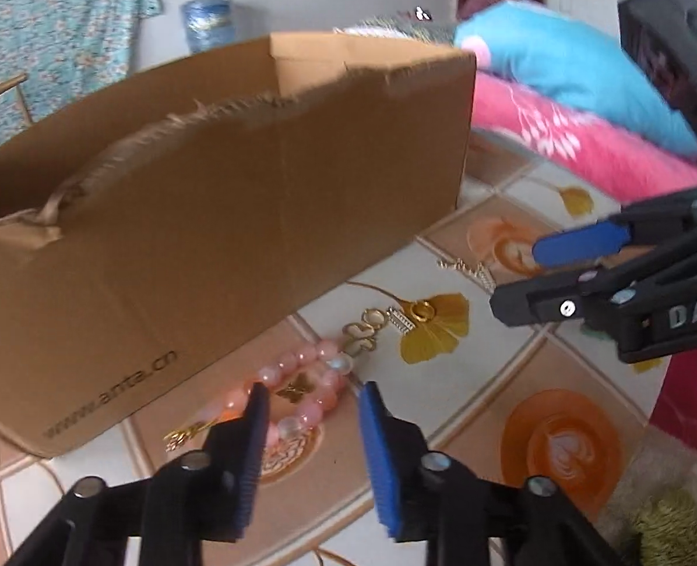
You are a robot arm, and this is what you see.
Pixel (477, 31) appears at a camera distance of 0.427 meters.
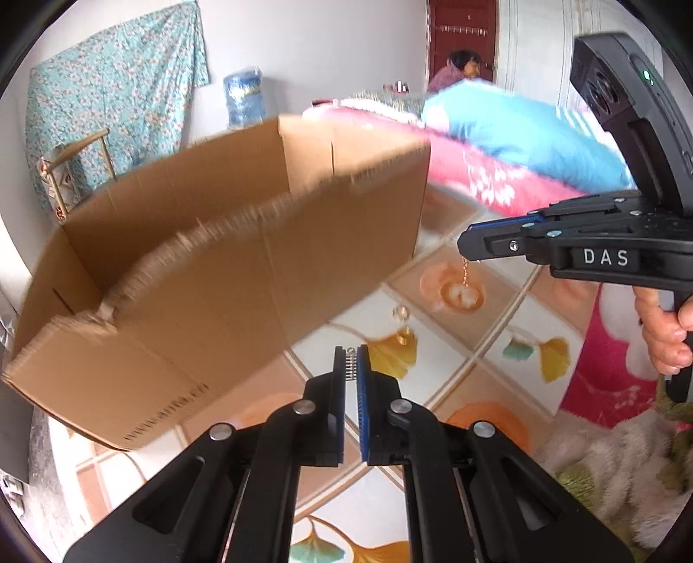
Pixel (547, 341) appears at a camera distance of 0.174 meters.
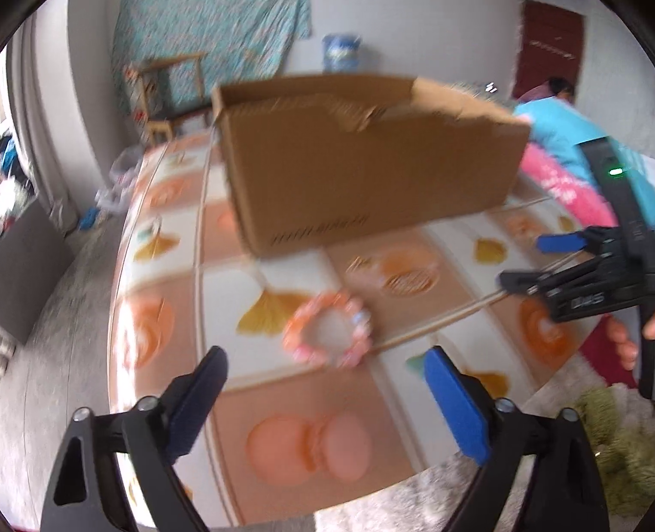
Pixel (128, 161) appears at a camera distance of 1.140 meters.
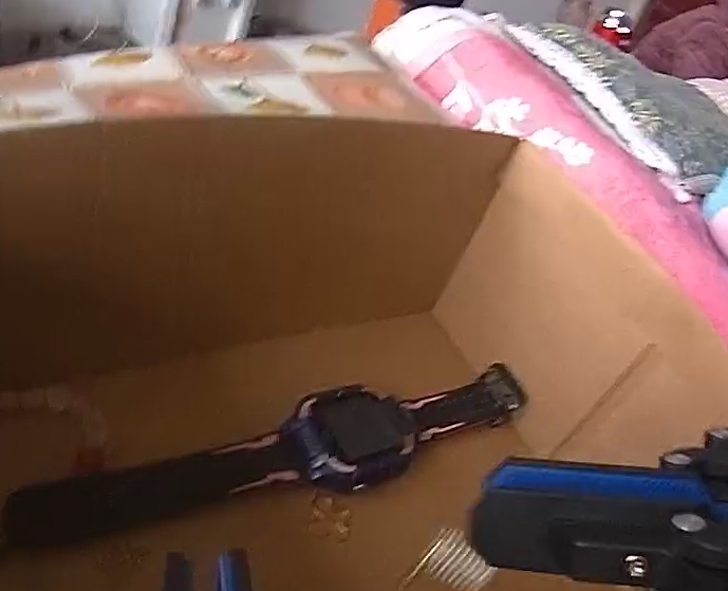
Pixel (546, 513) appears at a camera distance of 0.124 meters.
